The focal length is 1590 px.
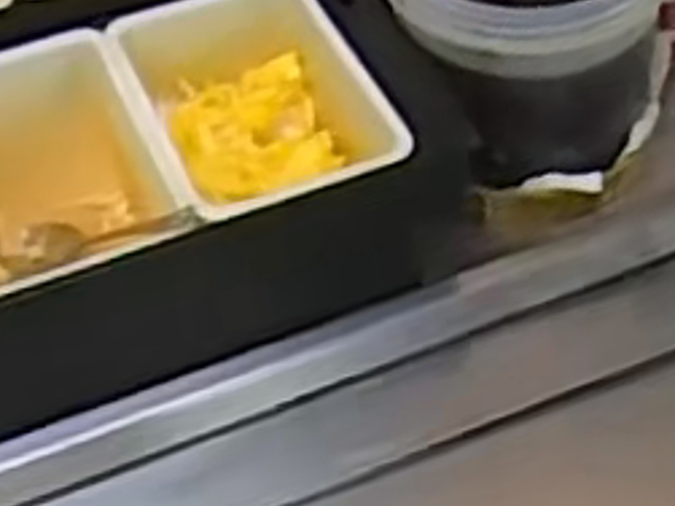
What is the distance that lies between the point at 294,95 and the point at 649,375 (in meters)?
0.221

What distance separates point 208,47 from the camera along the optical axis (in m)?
0.697

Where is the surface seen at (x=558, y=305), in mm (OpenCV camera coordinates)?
(92, 22, 660)

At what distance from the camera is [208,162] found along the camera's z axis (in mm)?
681

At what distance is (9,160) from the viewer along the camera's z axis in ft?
2.228

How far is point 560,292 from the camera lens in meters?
0.649

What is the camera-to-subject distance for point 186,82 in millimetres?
701

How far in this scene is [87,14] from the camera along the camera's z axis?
67.2 centimetres

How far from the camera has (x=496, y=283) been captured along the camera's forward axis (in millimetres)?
661

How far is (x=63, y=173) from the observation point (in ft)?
2.245

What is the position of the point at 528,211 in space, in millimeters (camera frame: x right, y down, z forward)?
(84, -18, 697)

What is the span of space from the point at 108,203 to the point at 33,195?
3.2 cm

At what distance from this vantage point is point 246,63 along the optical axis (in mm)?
702

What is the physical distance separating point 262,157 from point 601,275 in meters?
0.154

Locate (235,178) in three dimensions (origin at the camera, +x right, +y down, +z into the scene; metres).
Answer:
(-0.043, -0.031, 0.671)
